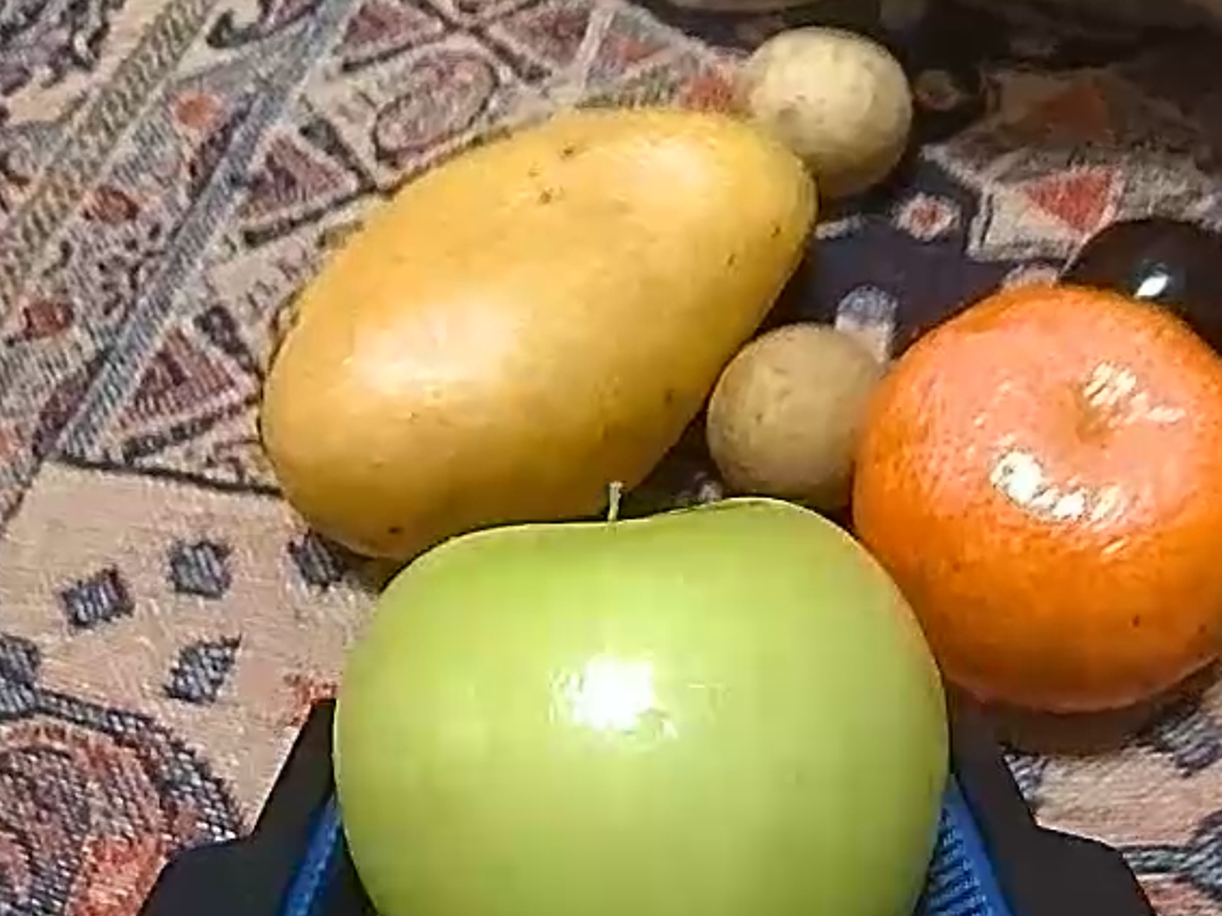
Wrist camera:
If you stood in front of the camera looking at it, would the dark fruit located at column 1186, row 270 be on your right?
no

Which way, leftward or rightward in the camera's view, must the green apple be slid to knock into the dark fruit located at column 1186, row 270?
rightward

Assuming they are the same real size, which would fill less of this camera's frame, the green apple or the mango?
the mango

